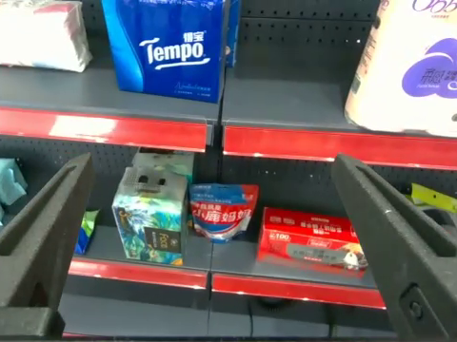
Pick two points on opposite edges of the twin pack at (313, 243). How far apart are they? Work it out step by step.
Actual span ≈ 9.9 cm
Endpoints: (312, 260), (317, 215)
Span in pixels = sqrt((317 - 312)^2 + (260 - 215)^2) = 45 px
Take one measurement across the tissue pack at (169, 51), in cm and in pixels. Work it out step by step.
Actual span ≈ 16.2 cm
Endpoints: (111, 51), (225, 51)
Span in pixels = 225 - 111 = 114 px
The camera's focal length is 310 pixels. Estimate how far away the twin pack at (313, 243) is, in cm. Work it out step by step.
Distance from the camera = focal length * actual span / span in pixels = 310 * 9.9 / 45 = 68.2 cm
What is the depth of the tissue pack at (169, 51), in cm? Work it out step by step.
Distance from the camera = focal length * actual span / span in pixels = 310 * 16.2 / 114 = 44.1 cm
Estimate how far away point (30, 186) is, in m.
0.906
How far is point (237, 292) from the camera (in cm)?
71.2
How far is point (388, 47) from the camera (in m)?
0.348
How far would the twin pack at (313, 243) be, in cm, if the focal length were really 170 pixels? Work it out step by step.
Distance from the camera = focal length * actual span / span in pixels = 170 * 9.9 / 45 = 37.4 cm
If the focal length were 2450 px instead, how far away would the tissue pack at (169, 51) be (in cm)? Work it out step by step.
Distance from the camera = focal length * actual span / span in pixels = 2450 * 16.2 / 114 = 348.2 cm
